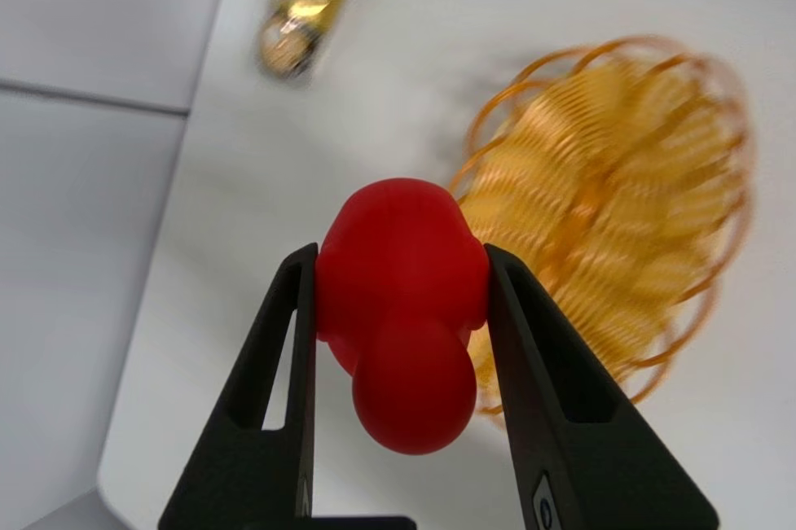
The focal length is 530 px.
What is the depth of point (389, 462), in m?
0.358
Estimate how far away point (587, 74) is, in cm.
23.0
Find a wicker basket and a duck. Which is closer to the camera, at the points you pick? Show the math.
Wicker basket: pixel (618, 223), depth ≈ 25.3 cm
Duck: pixel (403, 313), depth ≈ 10.1 cm
Comparison: 10.1 < 25.3
Closer: duck
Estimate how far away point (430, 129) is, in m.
0.306
